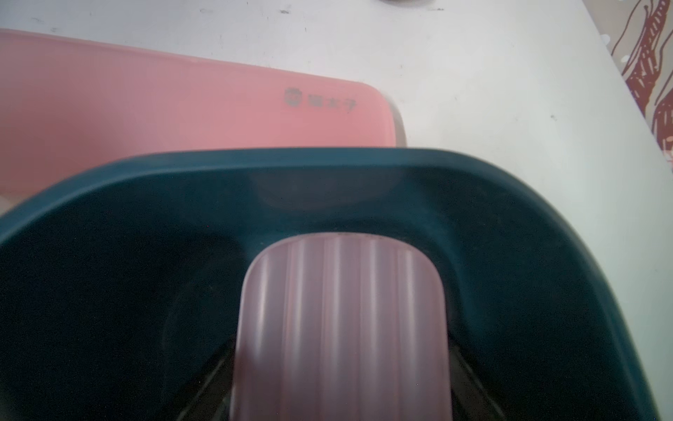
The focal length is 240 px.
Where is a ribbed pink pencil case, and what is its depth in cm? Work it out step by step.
Position in the image: (342, 320)
Opposite edges: (237, 326), (447, 326)
Size in the image = 447 - 237 = 210 px
Physical size: about 6.5 cm
Distance = focal length * physical size / size in the image = 240 * 6.5 / 210 = 7.4 cm
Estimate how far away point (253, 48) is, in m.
0.151
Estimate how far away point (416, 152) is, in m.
0.066
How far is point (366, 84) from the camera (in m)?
0.155
